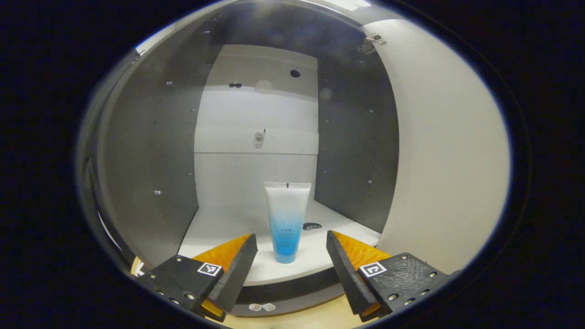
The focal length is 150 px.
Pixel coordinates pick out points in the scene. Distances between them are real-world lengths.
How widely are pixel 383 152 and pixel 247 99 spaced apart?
15.38 inches

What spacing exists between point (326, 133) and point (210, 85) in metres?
0.400

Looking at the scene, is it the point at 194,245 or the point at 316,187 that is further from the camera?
the point at 316,187

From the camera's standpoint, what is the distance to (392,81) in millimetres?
177

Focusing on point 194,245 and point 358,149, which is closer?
point 194,245

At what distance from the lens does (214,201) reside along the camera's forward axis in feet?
1.217

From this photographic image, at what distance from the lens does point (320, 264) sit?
6.66 inches

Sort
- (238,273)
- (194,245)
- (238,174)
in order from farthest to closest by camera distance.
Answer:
(238,174), (194,245), (238,273)

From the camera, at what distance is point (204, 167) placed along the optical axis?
35.2cm

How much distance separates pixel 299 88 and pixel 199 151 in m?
0.388

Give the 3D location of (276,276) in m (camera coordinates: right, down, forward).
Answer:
(-0.019, 0.168, 0.143)

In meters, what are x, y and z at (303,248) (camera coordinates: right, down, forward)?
(0.022, 0.161, 0.217)

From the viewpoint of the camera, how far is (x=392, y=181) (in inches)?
9.06

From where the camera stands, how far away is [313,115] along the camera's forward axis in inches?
18.25

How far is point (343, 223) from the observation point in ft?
1.027

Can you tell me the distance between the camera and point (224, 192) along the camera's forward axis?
0.380m

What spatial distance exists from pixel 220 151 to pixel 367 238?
0.429 m

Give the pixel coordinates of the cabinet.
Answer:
[151, 151]
